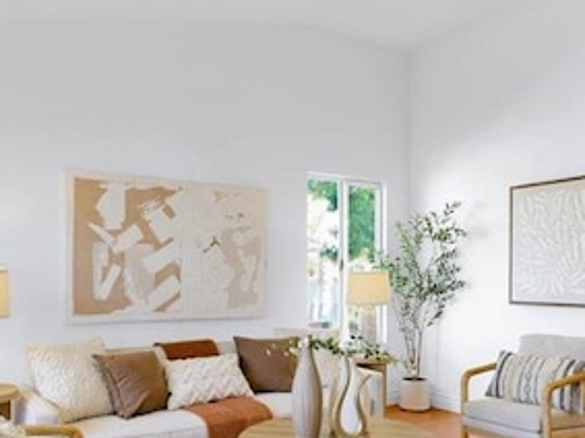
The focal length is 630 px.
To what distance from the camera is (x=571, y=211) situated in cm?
474

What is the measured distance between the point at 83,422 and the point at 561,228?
11.9ft

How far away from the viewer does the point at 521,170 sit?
17.0ft

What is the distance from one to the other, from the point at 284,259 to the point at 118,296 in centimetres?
148

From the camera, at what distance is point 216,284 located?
189 inches

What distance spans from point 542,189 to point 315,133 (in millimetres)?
1917

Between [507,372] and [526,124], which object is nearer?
[507,372]

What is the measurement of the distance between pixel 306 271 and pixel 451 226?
4.63 ft

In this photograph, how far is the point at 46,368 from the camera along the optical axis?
3546 millimetres

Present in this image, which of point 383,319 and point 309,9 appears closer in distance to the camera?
point 309,9

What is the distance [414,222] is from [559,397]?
2.74 metres

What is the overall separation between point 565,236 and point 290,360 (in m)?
2.26

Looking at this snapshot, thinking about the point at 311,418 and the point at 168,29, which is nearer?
the point at 311,418

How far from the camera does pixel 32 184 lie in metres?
4.14

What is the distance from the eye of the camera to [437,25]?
5.70 m

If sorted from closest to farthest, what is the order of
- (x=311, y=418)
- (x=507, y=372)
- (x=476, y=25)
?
1. (x=311, y=418)
2. (x=507, y=372)
3. (x=476, y=25)

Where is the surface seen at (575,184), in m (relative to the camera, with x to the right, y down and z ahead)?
(2.08, -0.23, 4.74)

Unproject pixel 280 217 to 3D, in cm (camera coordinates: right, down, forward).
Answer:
(-11, 1, 529)

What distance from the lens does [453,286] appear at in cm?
562

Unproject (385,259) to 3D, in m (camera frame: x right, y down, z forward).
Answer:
(0.88, 0.40, 5.96)

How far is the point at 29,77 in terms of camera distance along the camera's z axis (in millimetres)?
4214

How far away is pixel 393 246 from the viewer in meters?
6.06

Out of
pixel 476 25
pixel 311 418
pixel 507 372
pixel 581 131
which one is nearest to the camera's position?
pixel 311 418
